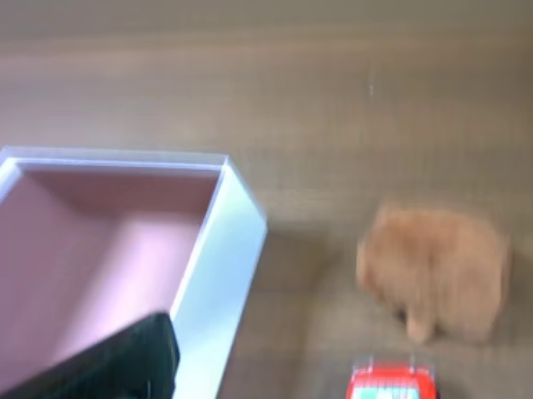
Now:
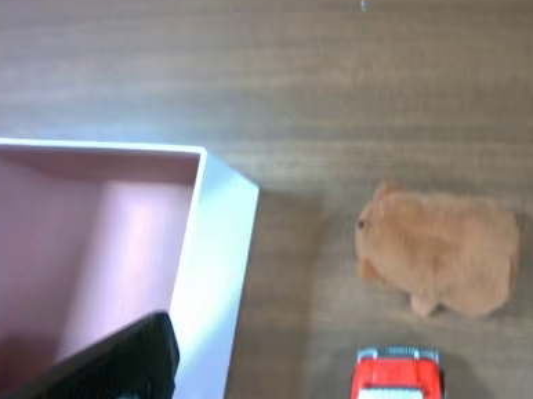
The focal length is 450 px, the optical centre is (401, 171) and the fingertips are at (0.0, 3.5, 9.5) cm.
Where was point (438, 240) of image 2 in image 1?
[434, 240]
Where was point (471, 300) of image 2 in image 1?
[466, 305]
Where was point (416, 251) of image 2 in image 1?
[414, 251]
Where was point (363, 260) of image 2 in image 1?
[364, 270]
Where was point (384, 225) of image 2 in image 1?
[385, 232]
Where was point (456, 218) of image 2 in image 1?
[450, 223]
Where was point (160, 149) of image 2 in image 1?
[185, 167]
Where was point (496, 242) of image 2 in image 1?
[488, 244]
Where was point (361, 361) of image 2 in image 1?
[356, 373]
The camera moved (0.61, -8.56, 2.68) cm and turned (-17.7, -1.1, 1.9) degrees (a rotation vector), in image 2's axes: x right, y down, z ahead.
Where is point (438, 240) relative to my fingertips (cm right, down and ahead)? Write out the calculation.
In image 1: (434, 240)
Lens distortion: small
Without the rotation = (434, 240) rotated by (17.7, 1.1, -1.9) degrees = (443, 99)
Shift in y = 99 - 240 = -141 px
Pixels from centre = 99 - 171 = -72 px
Depth = (focal length · move down - pixels from centre · move ahead) / shift = (450 · (-8.56) - (-72) · 2.68) / (-141) = (-3852 - (-192.96)) / (-141) = -3659.04 / (-141) = 26.0 cm
Right of the camera = (x - centre x) · depth / focal length = (438 - 401) · 26.0 / 450 = 2.1 cm
Down from the camera = (y - centre y) · depth / focal length = (240 - 171) · 26.0 / 450 = 4.0 cm
Offset = (right, down, depth) - fingertips = (2.1, 4.0, 26.0) - (0.0, 3.5, 9.5) = (2.1, 0.5, 16.5) cm
Would the fingertips close on that exact spot? no
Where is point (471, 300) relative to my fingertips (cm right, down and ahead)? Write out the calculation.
In image 1: (466, 305)
Lens distortion: small
Without the rotation = (466, 305) rotated by (17.7, 1.1, -1.9) degrees = (474, 160)
Shift in y = 160 - 300 = -140 px
Pixels from centre = 160 - 171 = -11 px
Depth = (focal length · move down - pixels from centre · move ahead) / shift = (450 · (-8.56) - (-11) · 2.68) / (-140) = (-3852 - (-29.48)) / (-140) = -3822.52 / (-140) = 27.3 cm
Right of the camera = (x - centre x) · depth / focal length = (471 - 401) · 27.3 / 450 = 4.2 cm
Down from the camera = (y - centre y) · depth / focal length = (300 - 171) · 27.3 / 450 = 7.8 cm
Offset = (right, down, depth) - fingertips = (4.2, 7.8, 27.3) - (0.0, 3.5, 9.5) = (4.2, 4.3, 17.8) cm
Would the fingertips close on that exact spot? no
